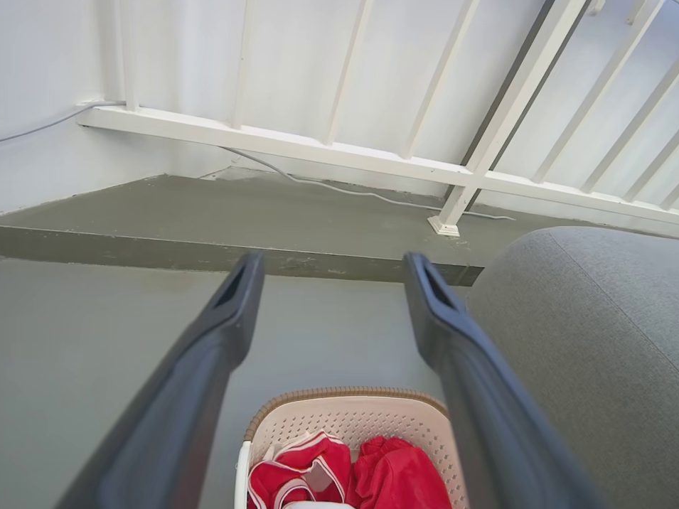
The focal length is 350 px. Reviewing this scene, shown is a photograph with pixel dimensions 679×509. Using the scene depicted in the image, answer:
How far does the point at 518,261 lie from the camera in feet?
1.964

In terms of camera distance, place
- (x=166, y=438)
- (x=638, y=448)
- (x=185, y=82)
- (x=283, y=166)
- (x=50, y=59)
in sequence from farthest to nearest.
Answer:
(x=283, y=166) → (x=185, y=82) → (x=50, y=59) → (x=638, y=448) → (x=166, y=438)

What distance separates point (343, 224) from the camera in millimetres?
873

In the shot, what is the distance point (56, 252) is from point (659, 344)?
939 millimetres

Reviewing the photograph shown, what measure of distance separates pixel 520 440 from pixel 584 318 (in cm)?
52.6

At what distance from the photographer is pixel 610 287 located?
487mm

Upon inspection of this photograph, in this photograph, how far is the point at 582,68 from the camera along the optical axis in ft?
3.033

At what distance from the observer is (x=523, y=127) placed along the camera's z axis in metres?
1.049

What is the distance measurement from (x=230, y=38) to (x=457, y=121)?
2.213 ft

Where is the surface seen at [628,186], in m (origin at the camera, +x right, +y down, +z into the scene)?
(0.903, -0.212, 1.094)

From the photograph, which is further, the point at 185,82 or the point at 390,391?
the point at 185,82

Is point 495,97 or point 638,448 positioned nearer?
point 638,448

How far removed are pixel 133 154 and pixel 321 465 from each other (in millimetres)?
706

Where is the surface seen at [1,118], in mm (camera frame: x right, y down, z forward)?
(-527, -212, 486)

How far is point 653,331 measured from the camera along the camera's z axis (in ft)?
1.418

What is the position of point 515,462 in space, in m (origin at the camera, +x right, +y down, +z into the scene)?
(0.027, 0.032, 0.055)

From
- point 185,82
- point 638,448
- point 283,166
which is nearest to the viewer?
point 638,448

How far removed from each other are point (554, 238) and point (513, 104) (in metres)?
0.371

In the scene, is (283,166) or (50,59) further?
(283,166)

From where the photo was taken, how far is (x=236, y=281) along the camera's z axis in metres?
0.094

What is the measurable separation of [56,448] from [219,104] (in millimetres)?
745

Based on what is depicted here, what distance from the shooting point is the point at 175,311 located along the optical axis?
627mm

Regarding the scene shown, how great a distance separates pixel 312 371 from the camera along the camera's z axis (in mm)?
622
